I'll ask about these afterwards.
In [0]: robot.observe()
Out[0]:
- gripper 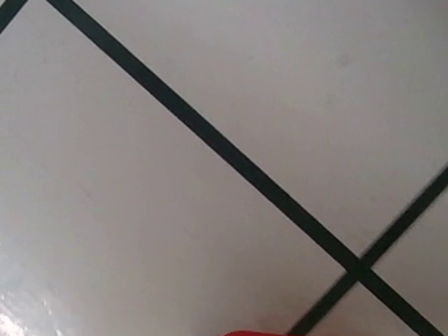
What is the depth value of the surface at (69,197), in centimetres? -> From where the picture was taken, the surface at (69,197) is about 12.1 cm away.
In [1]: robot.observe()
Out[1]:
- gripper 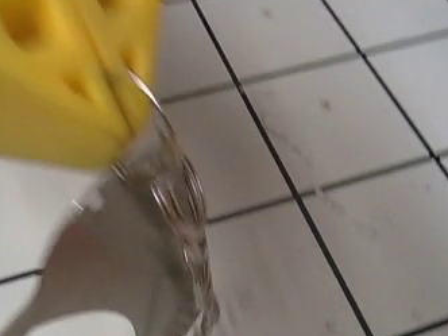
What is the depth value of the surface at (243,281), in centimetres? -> The surface at (243,281) has a depth from the camera of 30.2 cm.
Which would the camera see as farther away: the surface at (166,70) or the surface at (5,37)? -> Between the surface at (166,70) and the surface at (5,37), the greater distance from the camera belongs to the surface at (166,70).
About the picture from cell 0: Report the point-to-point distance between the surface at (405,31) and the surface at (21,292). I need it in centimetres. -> The straight-line distance between the surface at (405,31) and the surface at (21,292) is 10.7 cm.
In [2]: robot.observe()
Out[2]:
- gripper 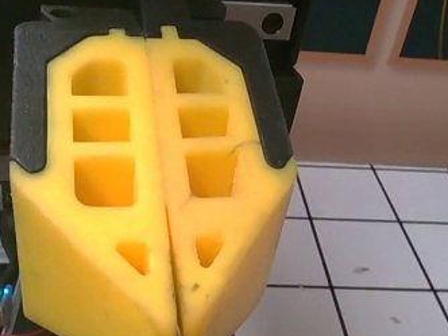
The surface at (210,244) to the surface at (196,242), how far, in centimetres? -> The real-world distance between the surface at (210,244) and the surface at (196,242) is approximately 0.3 cm.
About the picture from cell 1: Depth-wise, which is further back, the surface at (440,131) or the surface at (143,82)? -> Comparing the surface at (440,131) with the surface at (143,82), the object at greater depth is the surface at (440,131).
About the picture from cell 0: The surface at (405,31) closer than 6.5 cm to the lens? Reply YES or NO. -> NO.
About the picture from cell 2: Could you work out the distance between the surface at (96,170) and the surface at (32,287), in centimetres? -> The surface at (96,170) and the surface at (32,287) sit about 2.4 cm from each other.
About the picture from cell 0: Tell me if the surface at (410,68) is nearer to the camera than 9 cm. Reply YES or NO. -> NO.
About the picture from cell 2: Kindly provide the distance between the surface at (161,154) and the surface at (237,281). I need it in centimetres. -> Straight-line distance, the surface at (161,154) to the surface at (237,281): 2.6 cm.
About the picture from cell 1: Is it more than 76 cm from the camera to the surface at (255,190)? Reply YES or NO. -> NO.
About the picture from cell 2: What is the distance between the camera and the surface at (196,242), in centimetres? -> The estimated depth of the surface at (196,242) from the camera is 8.6 cm.
